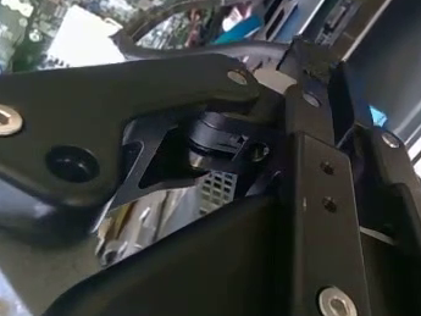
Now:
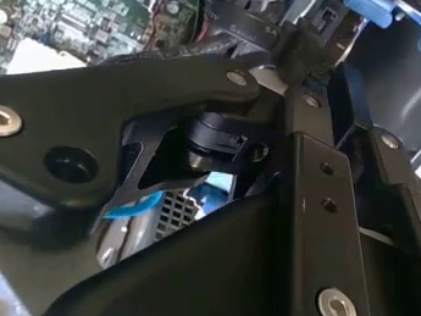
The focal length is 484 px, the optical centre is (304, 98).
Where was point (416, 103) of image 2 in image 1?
out of view
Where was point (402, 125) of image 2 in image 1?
out of view
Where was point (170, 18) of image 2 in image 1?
out of view
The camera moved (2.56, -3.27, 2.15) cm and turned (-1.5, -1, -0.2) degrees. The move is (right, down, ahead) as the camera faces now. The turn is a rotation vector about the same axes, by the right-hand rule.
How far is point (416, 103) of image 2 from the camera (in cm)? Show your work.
Match in image 1: out of view, so can't triangulate
Estimated depth ≈ 21.4 cm
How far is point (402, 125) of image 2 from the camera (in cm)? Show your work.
Match in image 1: out of view, so can't triangulate
Estimated depth ≈ 21.5 cm
